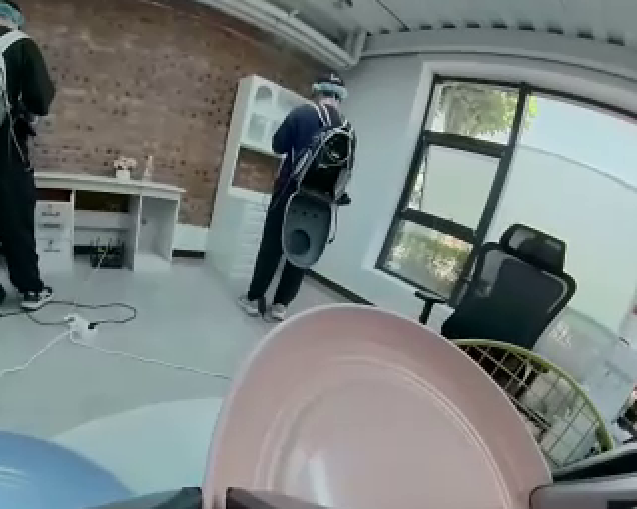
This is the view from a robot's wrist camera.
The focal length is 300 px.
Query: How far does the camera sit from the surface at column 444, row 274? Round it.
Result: 3.0 m
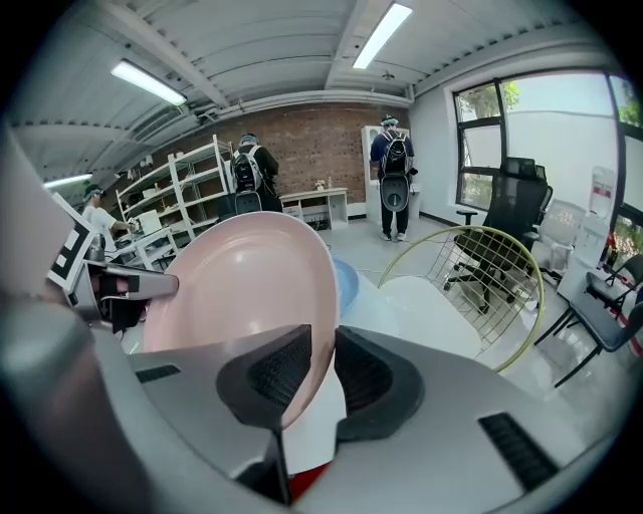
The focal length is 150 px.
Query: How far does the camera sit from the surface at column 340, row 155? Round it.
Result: 2.7 m
